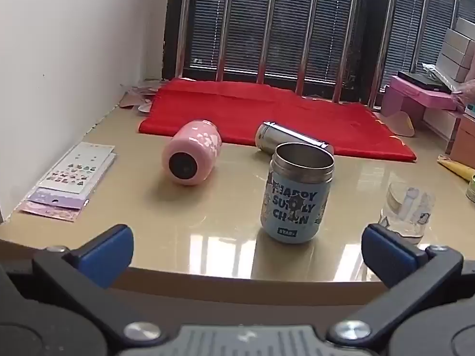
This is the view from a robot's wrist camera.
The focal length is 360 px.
**Which object lies further away from the lens, the steel canister at <299, 177> or the pink cup?
1) the pink cup
2) the steel canister**
1)

**What's the physical length of the steel canister at <299, 177>?
1) 27.3 cm
2) 56.1 cm
3) 13.3 cm
4) 115.3 cm**
3)

**Grasp planning: width of the steel canister at <299, 177>?
1) 7.9 cm
2) 11.3 cm
3) 16.1 cm
4) 5.5 cm**
1)

**How wide do my fingers need to spread to hold the pink cup?
1) 4.2 cm
2) 2.3 cm
3) 7.7 cm**
3)

**How far back from the lens is the red cloth?
1) 49.6 cm
2) 155.4 cm
3) 275.1 cm
4) 87.8 cm**
4)

